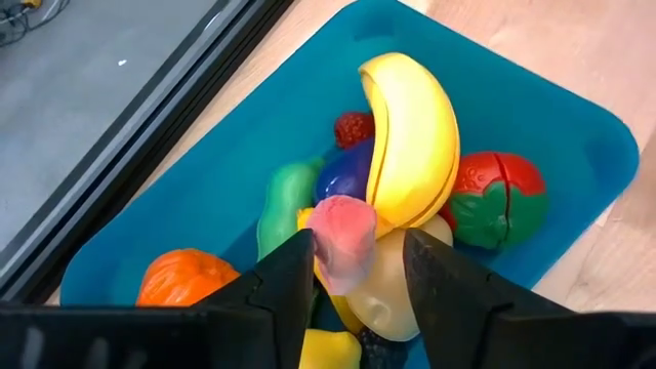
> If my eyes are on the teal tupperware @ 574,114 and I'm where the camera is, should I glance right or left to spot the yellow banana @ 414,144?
Left
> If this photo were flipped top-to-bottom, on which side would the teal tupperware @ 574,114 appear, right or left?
Right
